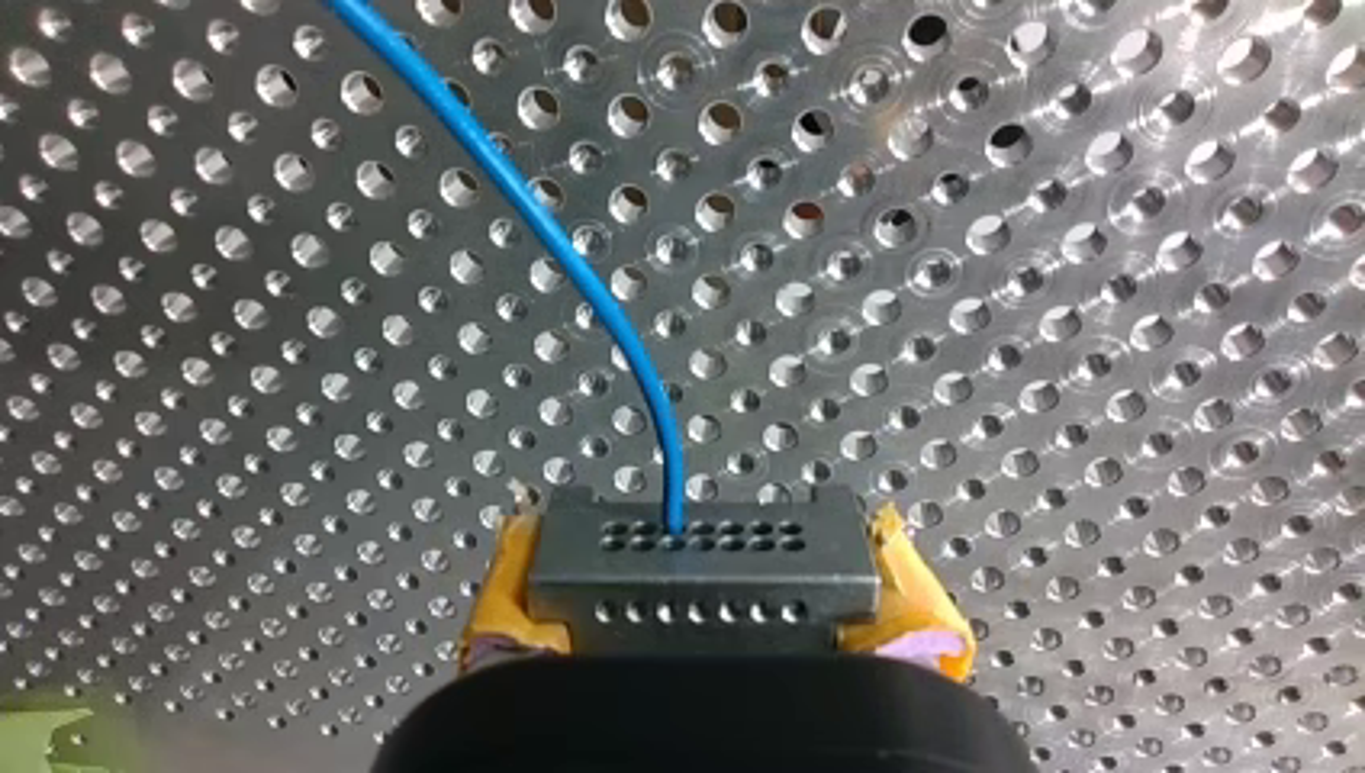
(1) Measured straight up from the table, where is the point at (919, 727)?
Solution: ~15.4 cm
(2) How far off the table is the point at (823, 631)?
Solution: ~12.6 cm
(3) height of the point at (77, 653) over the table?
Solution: ~0.0 cm
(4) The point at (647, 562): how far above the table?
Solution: ~12.3 cm
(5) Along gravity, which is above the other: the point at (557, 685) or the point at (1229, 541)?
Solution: the point at (557, 685)
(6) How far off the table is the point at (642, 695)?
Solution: ~15.4 cm
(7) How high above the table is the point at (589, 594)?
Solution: ~12.8 cm
